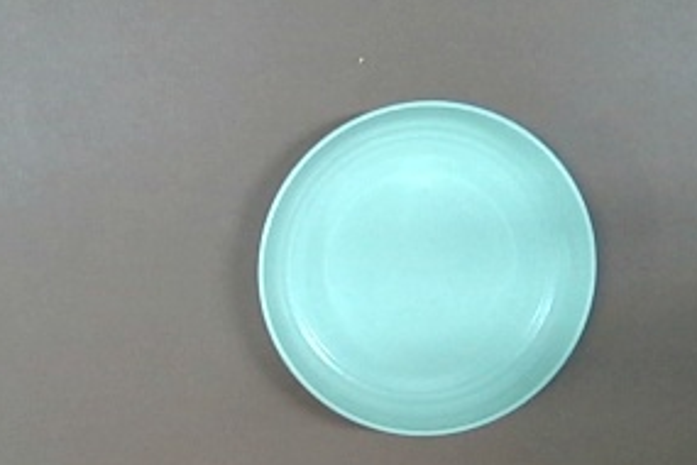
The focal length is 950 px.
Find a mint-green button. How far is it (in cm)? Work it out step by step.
Location: (429, 241)
Opposite edges: (260, 267), (595, 267)
Apparent size = 595 - 260 = 335 px
Actual size ≈ 18.3 cm
Depth = focal length × actual size / apparent size = 950 × 18.3 / 335 = 51.9 cm
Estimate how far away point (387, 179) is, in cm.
53.0
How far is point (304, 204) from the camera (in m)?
0.530
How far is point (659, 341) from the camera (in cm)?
53.8
